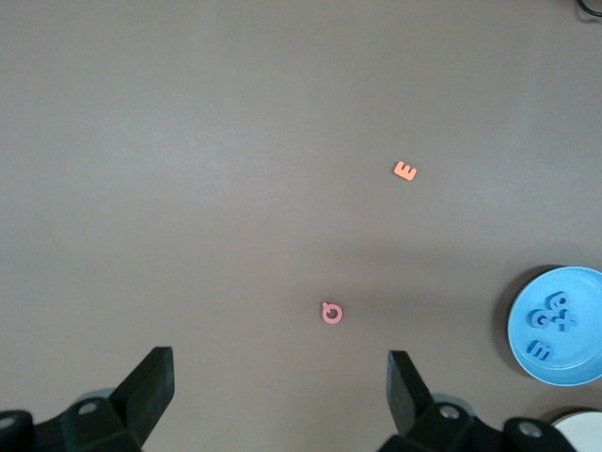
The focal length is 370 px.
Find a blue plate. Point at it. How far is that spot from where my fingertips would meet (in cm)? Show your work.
Where the fingertips would meet: at (281, 367), depth ≈ 16.4 cm
Blue plate: at (555, 322), depth ≈ 59.6 cm
Ahead = object depth - fingertip depth = 59.6 - 16.4 = 43.2 cm
Right of the fingertips ≈ 42.5 cm
Down from the fingertips ≈ 9.0 cm
Straight-line distance = √(ahead² + right² + down²) = √(43.2² + 42.5² + 9.0²) = 61.3 cm
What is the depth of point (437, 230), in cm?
59.2
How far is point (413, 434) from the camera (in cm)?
9.6
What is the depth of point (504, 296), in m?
0.602
